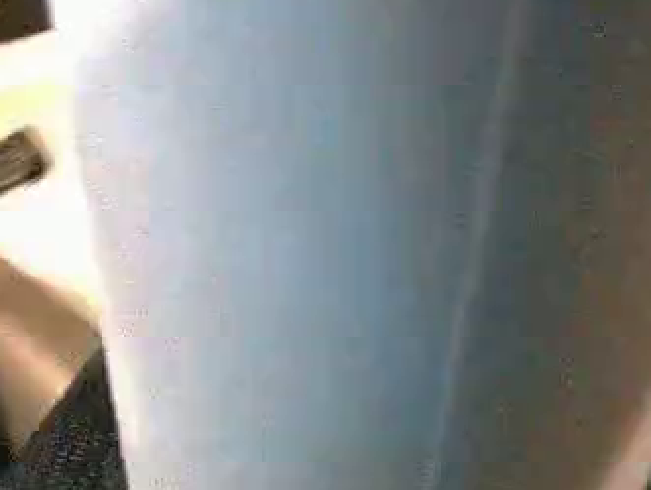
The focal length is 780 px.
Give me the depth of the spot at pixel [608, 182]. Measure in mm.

46 millimetres

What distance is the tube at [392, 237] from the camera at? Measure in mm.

46 millimetres

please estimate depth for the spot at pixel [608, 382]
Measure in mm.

55 millimetres

